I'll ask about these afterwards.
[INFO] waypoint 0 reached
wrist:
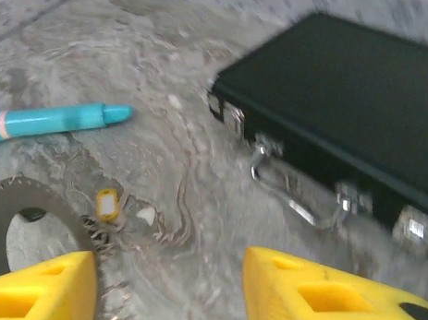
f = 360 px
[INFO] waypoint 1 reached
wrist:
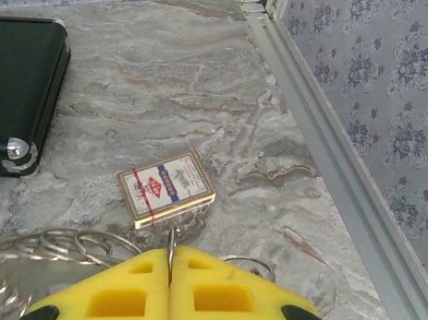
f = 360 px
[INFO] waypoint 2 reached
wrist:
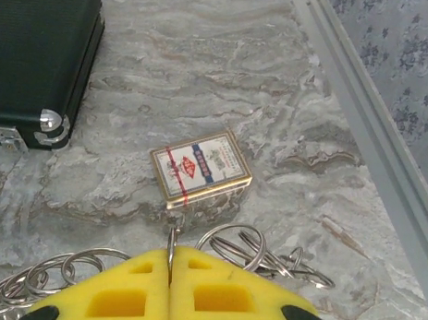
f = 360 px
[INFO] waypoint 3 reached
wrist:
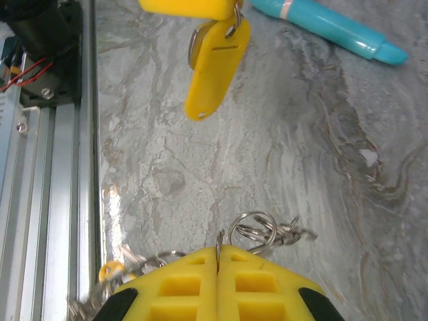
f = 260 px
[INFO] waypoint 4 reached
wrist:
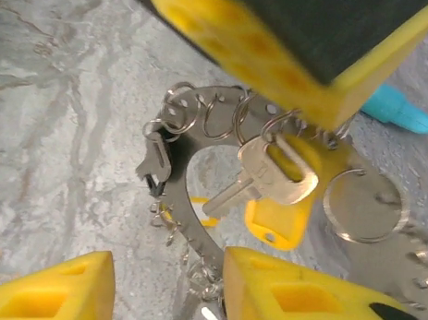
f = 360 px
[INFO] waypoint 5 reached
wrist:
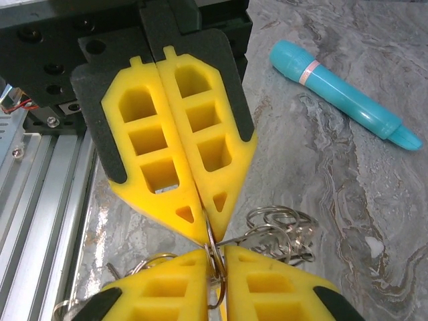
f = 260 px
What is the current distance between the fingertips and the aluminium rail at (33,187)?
264 mm, roughly.
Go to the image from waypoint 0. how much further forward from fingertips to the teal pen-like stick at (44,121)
358 mm ahead.
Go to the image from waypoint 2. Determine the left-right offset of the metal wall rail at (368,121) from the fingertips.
About 241 mm right.
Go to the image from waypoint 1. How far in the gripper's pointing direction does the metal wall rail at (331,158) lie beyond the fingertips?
313 mm more.
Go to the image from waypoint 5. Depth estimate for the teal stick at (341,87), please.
About 350 mm from the camera.
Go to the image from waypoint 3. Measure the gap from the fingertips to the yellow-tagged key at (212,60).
roughly 73 mm
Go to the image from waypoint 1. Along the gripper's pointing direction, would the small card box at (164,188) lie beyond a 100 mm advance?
yes
